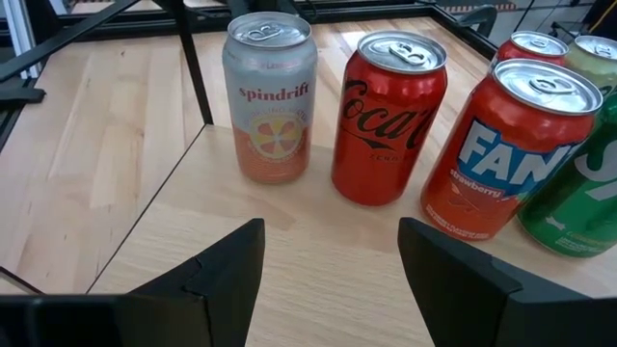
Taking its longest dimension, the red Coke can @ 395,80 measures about 127 mm.
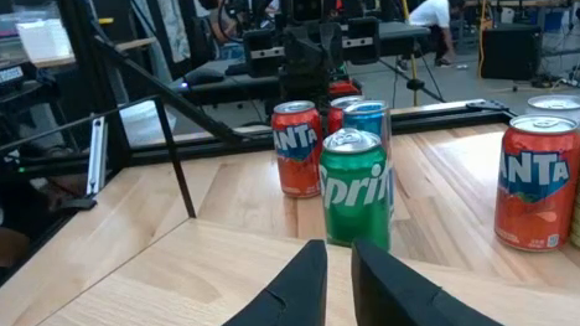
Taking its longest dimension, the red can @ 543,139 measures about 124 mm.
